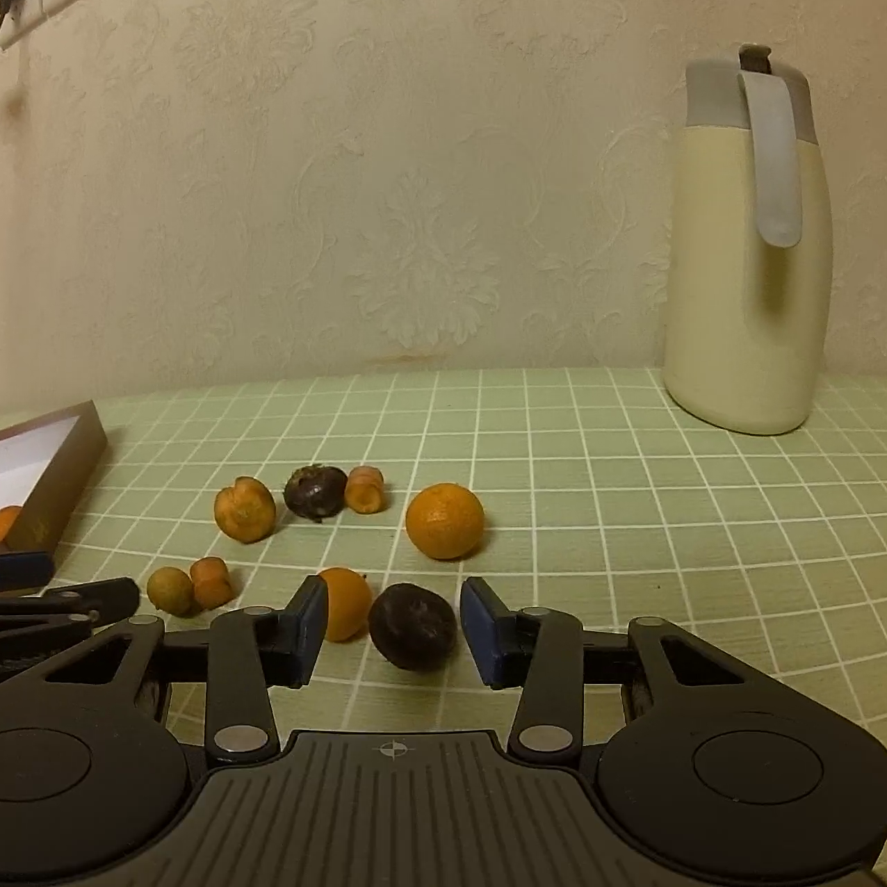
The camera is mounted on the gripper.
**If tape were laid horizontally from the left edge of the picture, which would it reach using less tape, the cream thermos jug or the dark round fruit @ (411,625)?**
the dark round fruit

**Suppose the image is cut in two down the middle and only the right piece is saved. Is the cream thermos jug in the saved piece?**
yes

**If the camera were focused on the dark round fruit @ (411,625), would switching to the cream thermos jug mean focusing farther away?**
yes

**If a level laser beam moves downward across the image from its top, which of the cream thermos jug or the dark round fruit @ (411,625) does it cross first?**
the cream thermos jug

